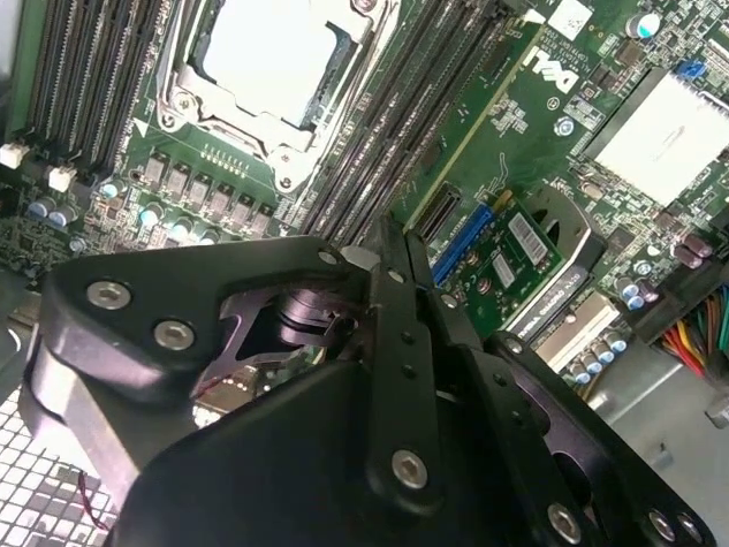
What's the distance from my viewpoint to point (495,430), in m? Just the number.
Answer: 0.082
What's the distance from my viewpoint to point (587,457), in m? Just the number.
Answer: 0.099
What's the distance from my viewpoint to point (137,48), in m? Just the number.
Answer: 0.180
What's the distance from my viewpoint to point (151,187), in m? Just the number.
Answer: 0.211
